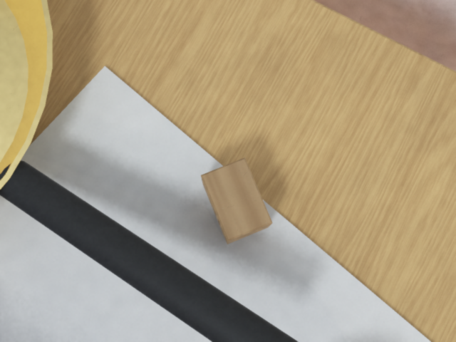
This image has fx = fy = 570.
Operator: What distance is the block located at column 236, row 200 from the camera at, in cm? Answer in a sentence.
Robot: The picture puts the block located at column 236, row 200 at a depth of 30.2 centimetres.
Operator: Quick one: depth of the point at column 186, row 276, in cm? Answer in a sentence.
Robot: From where the picture was taken, the point at column 186, row 276 is about 27.0 centimetres away.
Operator: Work out how far the point at column 244, row 330 is from the camera's viewpoint. I need it in cm. Answer in a sentence.
Robot: From the viewpoint of this photo, the point at column 244, row 330 is 25.6 centimetres away.
Operator: If I drew a straight line from the point at column 9, row 117 to the block located at column 236, row 200, how long would it be, in cm? Answer in a sentence.
Robot: A straight line from the point at column 9, row 117 to the block located at column 236, row 200 would be 14.9 centimetres long.
Operator: For my depth test, please say which of the point at column 447, row 39 and the point at column 58, row 243 is the farther object. Answer in a sentence.
Robot: Between the point at column 58, row 243 and the point at column 447, row 39, the one that lies farther from the camera is the point at column 447, row 39.
